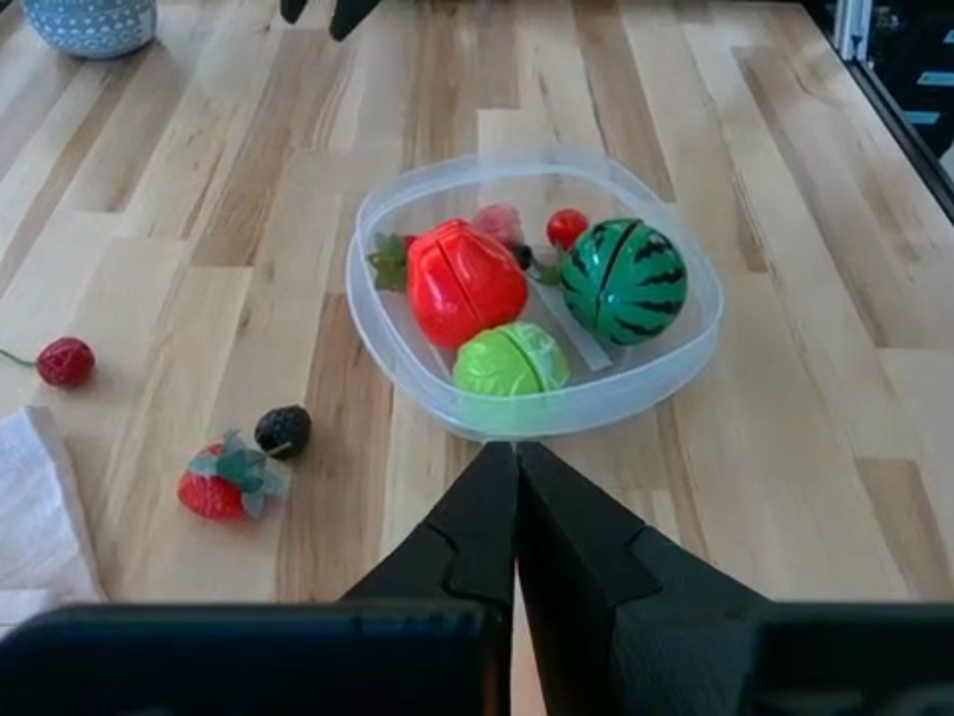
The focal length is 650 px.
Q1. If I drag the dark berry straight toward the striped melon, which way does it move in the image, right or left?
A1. right

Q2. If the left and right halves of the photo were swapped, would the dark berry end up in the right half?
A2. yes

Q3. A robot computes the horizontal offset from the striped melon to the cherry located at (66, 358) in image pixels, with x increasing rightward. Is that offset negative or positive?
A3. negative

